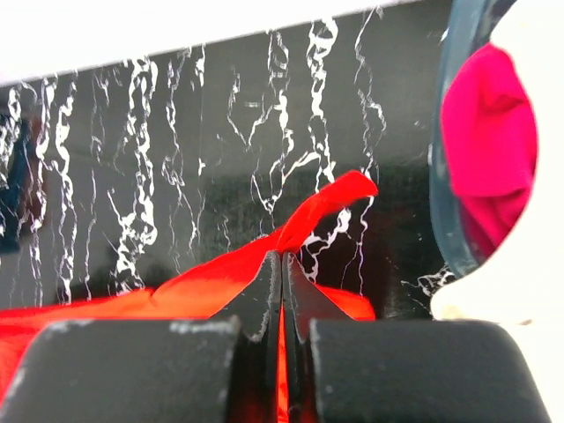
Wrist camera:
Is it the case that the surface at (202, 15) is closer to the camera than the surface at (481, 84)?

No

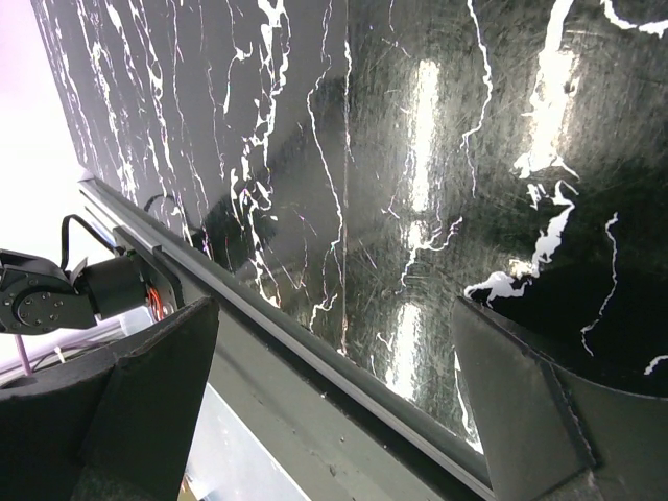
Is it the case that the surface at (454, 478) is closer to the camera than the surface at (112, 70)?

Yes

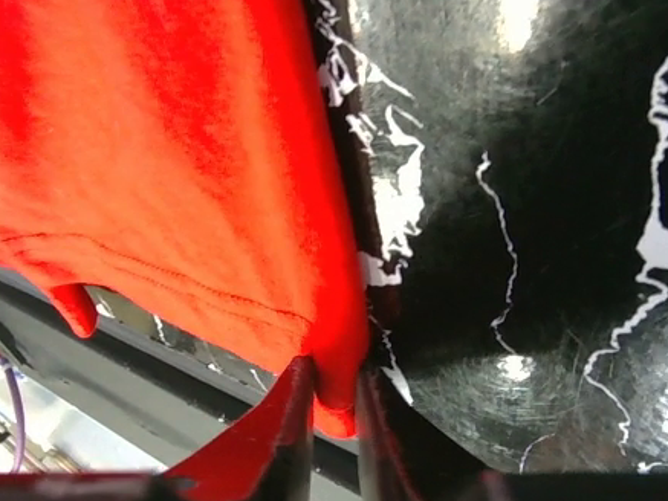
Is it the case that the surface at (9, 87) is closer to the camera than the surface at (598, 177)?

No

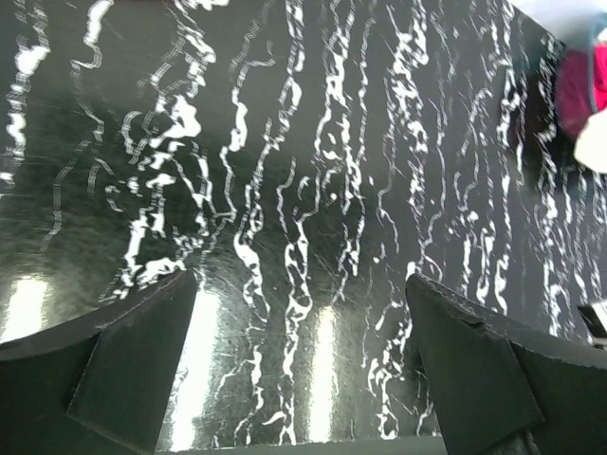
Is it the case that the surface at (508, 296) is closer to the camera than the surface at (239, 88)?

No

